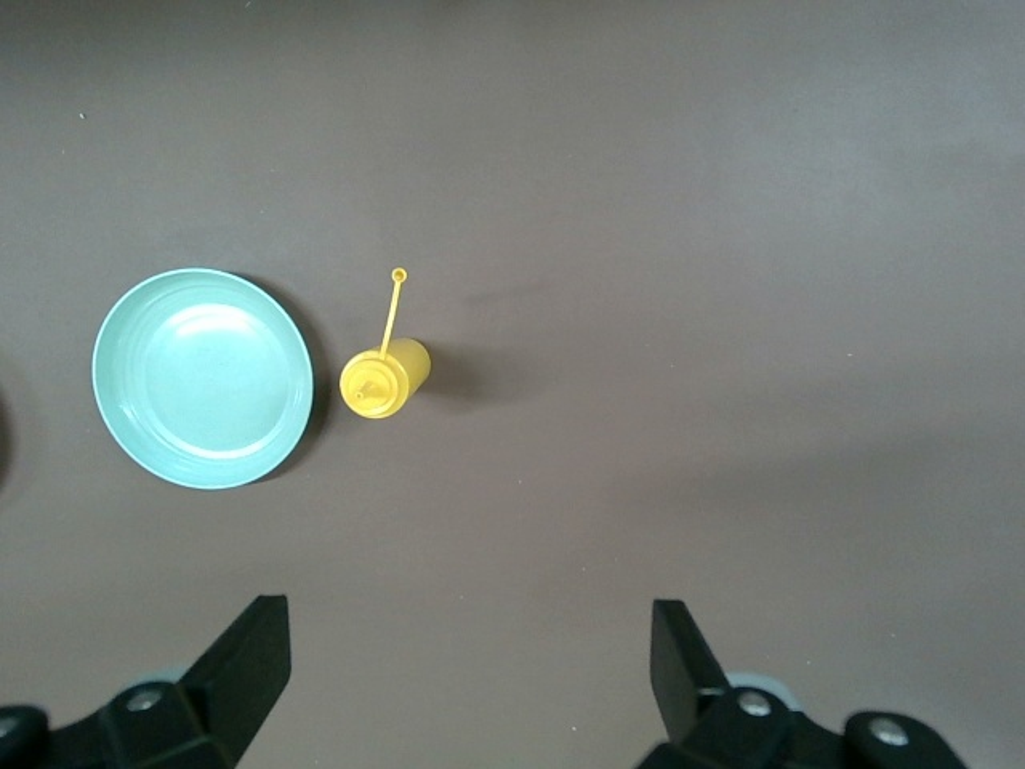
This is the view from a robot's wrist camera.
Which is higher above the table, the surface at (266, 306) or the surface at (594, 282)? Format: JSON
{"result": "surface at (266, 306)"}

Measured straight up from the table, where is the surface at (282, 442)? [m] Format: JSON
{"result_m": 0.020}

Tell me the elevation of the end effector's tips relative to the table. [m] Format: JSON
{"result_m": 0.413}

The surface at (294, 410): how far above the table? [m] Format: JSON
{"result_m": 0.017}

